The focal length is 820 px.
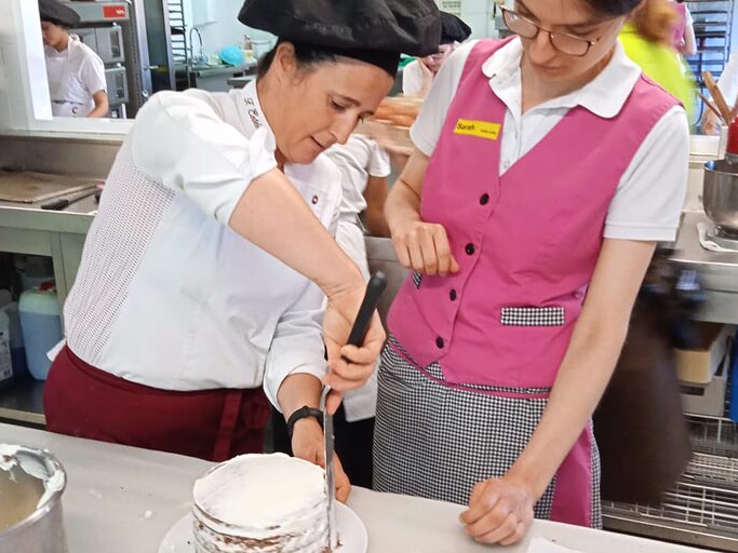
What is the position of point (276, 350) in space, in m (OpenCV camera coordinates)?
(-0.14, 0.11, 1.24)

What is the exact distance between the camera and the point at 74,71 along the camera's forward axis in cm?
403

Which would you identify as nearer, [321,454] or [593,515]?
[321,454]

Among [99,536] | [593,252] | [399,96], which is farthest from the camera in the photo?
[399,96]

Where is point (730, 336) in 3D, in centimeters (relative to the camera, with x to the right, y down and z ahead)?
(97, 16, 221)

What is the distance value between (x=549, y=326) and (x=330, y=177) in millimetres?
428

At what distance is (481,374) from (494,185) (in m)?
0.28

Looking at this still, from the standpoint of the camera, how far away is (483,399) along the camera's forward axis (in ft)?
4.09

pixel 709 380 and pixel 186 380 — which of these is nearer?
pixel 186 380

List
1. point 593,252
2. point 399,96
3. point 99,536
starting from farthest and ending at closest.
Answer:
point 399,96
point 593,252
point 99,536

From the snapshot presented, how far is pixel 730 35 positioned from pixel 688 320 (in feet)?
10.8

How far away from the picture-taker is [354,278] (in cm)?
100

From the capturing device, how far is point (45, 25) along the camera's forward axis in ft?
12.8

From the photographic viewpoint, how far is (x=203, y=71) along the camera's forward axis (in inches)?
233

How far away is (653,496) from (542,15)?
1313 millimetres

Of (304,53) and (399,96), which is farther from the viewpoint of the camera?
(399,96)

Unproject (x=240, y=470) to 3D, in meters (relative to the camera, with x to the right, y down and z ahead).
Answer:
(-0.14, 0.21, 0.89)

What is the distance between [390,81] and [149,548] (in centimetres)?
68

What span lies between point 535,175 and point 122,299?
2.00 feet

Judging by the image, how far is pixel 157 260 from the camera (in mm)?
1156

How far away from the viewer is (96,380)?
1.24 meters

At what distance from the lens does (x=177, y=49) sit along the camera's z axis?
20.0ft

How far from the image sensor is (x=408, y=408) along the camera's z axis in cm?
132
